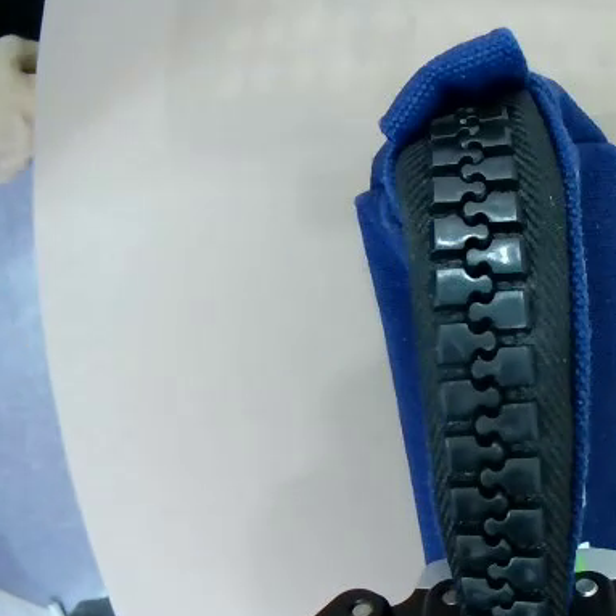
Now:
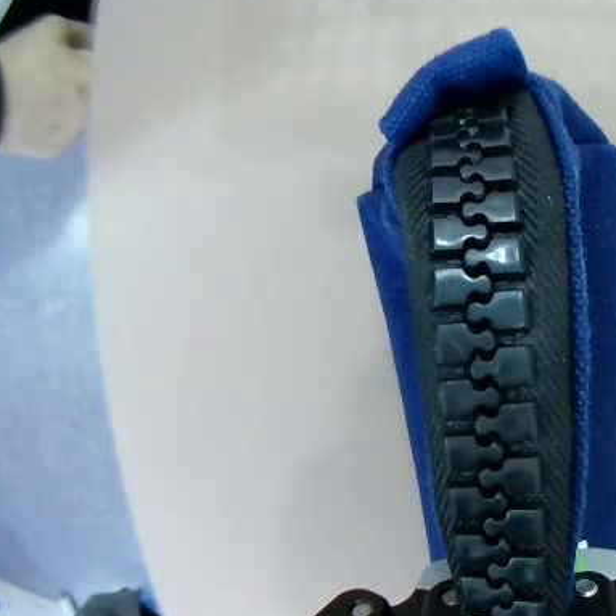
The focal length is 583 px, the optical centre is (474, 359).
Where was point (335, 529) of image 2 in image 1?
[302, 560]
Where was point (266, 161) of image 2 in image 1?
[216, 167]
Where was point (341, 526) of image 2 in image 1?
[308, 557]
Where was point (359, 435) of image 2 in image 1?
[323, 462]
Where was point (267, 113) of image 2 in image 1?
[218, 115]
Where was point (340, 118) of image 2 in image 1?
[294, 118]
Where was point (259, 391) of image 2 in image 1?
[217, 415]
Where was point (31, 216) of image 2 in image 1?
[13, 219]
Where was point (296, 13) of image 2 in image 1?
[249, 5]
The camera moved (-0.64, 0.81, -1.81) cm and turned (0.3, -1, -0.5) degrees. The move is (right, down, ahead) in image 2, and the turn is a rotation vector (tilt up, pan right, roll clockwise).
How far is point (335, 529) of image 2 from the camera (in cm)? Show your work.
In image 1: (302, 560)
Lens distortion: too large to triangulate
Depth by eye ~ 22.9 cm
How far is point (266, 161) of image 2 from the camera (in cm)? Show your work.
In image 1: (216, 167)
Lens distortion: too large to triangulate
Depth by eye ~ 19.1 cm
